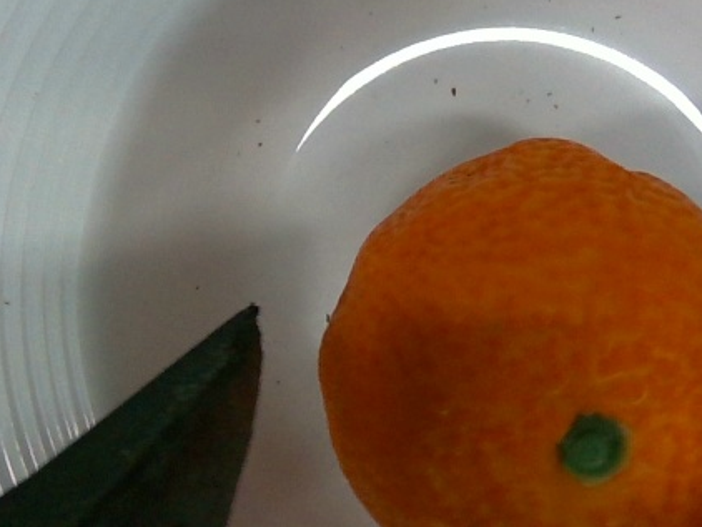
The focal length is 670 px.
Operator: What distance along the pointing axis separates the jaws from the large white deep plate at (69, 177)?
a. 2.4 cm
b. 8.7 cm
c. 4.5 cm
d. 1.2 cm
Robot: a.
Operator: If the gripper were to line up with the large white deep plate at (69, 177), would it shift left or right?
a. right
b. left
Robot: b.
Operator: What vertical jog, in the gripper frame, puts the fingertips in line with the large white deep plate at (69, 177) in cm?
Robot: 1.6 cm up
